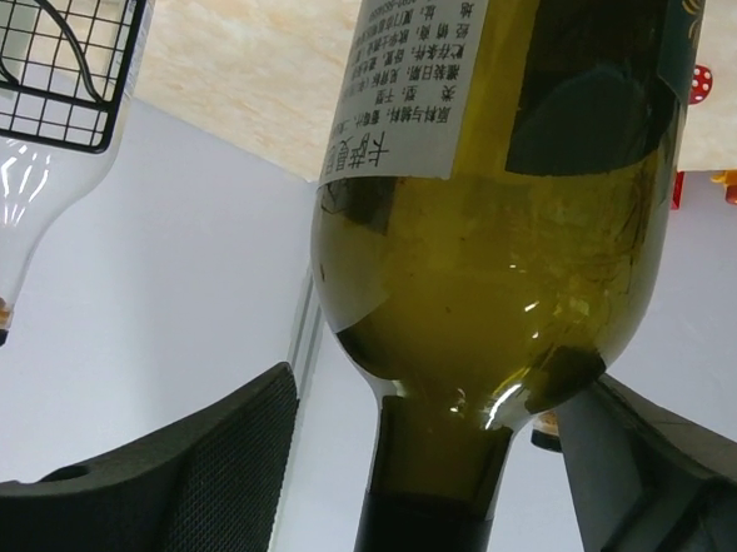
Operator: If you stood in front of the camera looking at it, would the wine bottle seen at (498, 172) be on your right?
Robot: No.
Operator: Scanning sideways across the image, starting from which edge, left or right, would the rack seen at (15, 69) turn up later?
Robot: Right.
